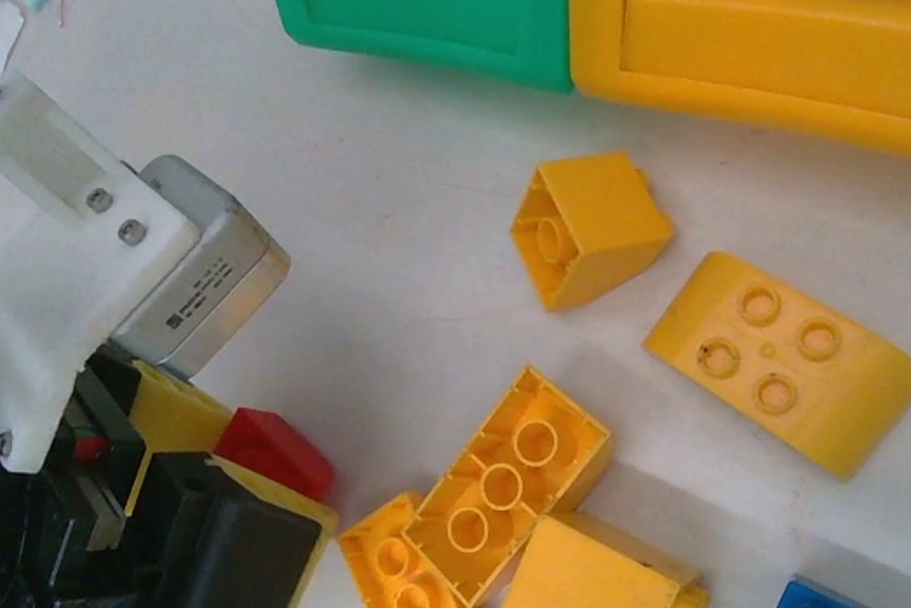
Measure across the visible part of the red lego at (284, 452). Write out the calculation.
True size ≈ 4.1 cm
Endpoints: (227, 425), (335, 476)
Apparent size = √((335 − 227)² + (476 − 425)²) = 119 px
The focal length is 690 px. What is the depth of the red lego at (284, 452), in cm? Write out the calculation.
Depth = focal length × true size / apparent size = 690 × 4.1 / 119 = 23.8 cm
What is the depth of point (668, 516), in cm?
19.1
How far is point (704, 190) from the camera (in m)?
0.198
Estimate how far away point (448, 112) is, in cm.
24.6
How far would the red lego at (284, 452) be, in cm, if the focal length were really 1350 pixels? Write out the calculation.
Depth = focal length × true size / apparent size = 1350 × 4.1 / 119 = 46.5 cm
